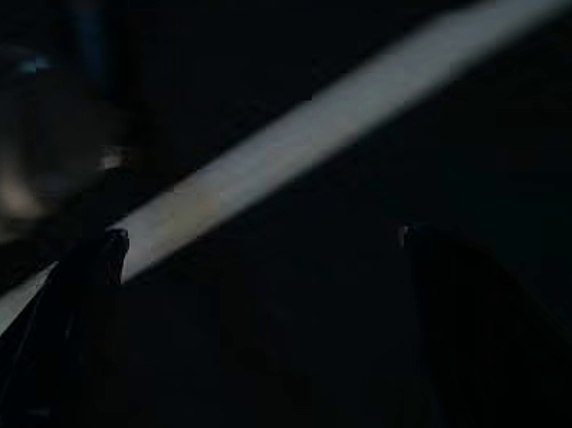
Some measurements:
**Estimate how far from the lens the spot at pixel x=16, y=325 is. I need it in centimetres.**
7.9 cm

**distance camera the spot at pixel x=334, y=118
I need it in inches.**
25.5 in

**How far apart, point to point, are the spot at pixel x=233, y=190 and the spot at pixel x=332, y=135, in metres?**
0.125 m

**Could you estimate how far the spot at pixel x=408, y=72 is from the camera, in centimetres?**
64.0 cm

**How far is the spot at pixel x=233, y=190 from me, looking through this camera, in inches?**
25.9 in

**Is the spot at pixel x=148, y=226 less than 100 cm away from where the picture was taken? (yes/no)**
Yes

